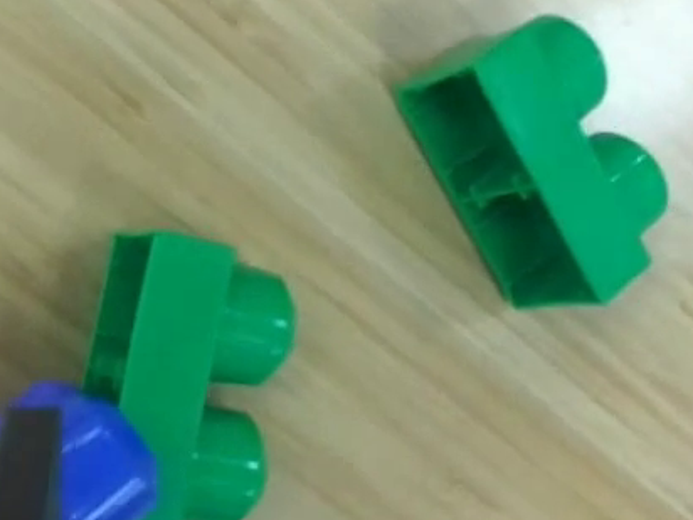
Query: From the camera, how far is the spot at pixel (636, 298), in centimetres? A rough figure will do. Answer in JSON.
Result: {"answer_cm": 32}
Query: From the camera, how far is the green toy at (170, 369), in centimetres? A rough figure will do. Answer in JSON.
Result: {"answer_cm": 24}
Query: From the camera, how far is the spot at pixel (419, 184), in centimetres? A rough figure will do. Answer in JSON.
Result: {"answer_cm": 30}
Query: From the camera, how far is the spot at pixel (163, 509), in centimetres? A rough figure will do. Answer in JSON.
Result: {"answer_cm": 24}
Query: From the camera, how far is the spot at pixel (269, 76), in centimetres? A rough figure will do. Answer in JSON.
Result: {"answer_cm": 28}
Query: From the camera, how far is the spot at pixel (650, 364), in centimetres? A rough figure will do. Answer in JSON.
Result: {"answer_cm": 33}
